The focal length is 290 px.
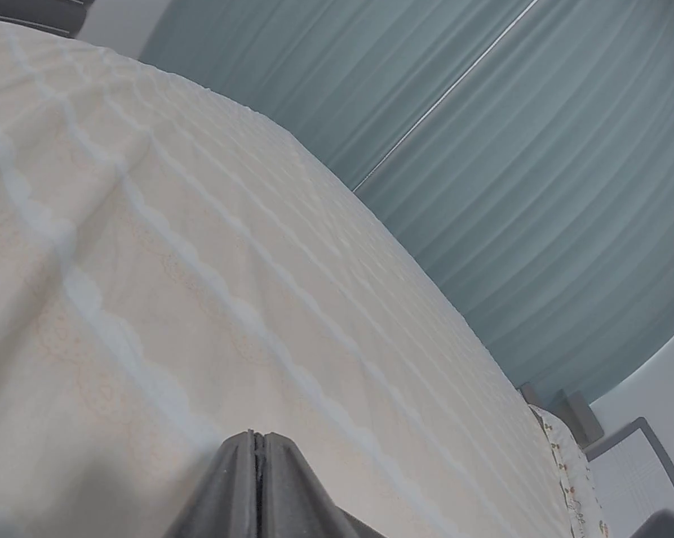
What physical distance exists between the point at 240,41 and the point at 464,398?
1.788 meters

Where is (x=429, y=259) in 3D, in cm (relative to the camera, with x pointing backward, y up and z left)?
(-136.6, 4.4, -42.5)

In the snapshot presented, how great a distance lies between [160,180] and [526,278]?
1.502m

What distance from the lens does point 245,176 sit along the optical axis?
1.126ft

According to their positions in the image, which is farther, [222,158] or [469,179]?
[469,179]

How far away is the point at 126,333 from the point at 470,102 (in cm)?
148.4

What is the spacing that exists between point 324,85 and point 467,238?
946mm

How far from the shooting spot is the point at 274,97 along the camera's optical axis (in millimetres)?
1338

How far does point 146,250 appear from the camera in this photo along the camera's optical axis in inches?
5.41

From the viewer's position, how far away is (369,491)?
145mm

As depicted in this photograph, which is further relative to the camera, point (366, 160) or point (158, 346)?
point (366, 160)

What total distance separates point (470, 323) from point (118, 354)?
4.978ft

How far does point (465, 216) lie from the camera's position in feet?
4.250

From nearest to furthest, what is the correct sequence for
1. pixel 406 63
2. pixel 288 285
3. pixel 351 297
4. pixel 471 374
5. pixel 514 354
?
pixel 288 285
pixel 351 297
pixel 471 374
pixel 406 63
pixel 514 354

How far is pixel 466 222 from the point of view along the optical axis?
1300mm

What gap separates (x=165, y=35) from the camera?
135.3 cm

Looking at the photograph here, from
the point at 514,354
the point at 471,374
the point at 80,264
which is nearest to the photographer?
the point at 80,264

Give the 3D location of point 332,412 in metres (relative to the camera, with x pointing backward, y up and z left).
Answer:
(-0.169, -0.087, 0.000)

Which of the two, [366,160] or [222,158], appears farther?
[366,160]

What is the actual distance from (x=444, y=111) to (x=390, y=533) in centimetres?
143.3

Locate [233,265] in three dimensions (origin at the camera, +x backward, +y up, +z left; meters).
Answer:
(-0.193, 0.003, 0.071)

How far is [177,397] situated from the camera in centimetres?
9.8

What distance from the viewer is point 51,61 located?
0.182 m
